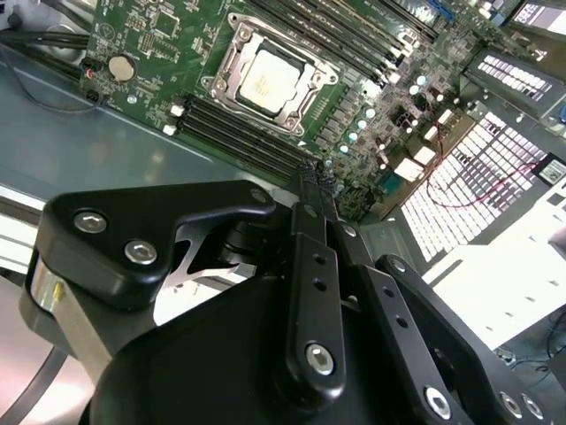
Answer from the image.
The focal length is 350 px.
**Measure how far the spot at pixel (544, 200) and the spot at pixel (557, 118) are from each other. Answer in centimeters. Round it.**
Around 5 cm.

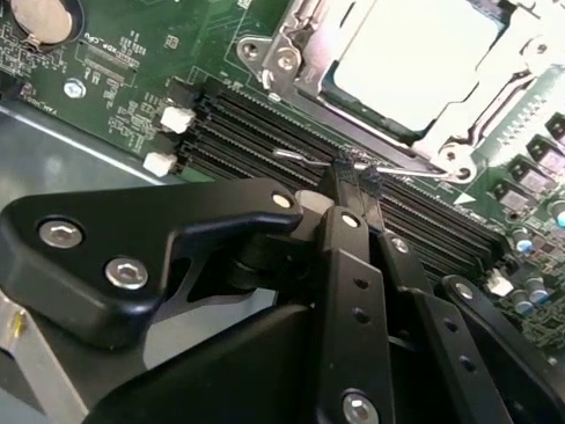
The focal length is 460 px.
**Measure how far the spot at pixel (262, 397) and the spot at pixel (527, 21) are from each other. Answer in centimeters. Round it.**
Around 14 cm.

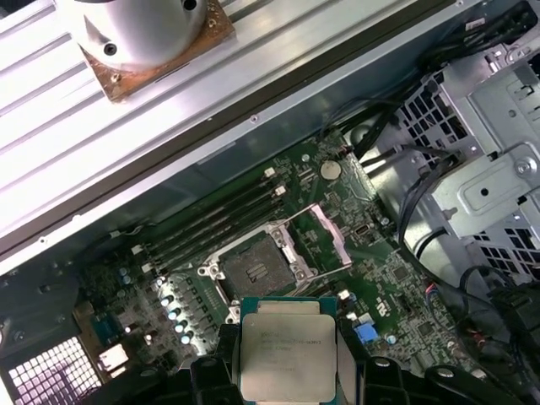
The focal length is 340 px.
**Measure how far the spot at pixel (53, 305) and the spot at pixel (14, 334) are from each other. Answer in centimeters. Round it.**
Around 4 cm.

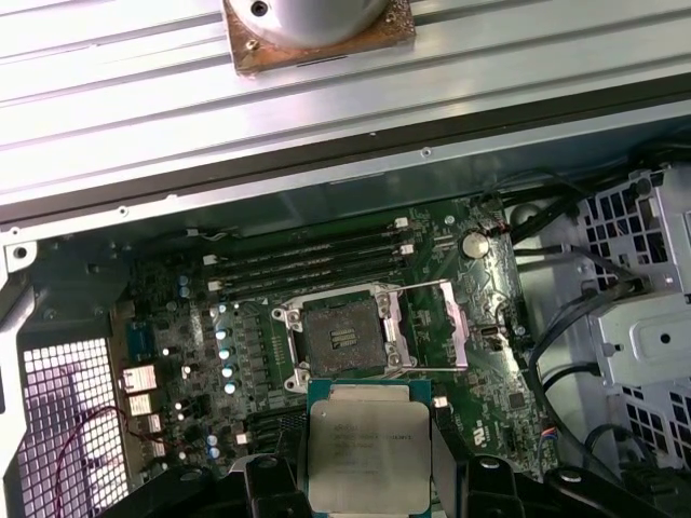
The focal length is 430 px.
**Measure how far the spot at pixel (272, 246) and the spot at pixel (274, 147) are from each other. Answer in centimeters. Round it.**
Around 9 cm.

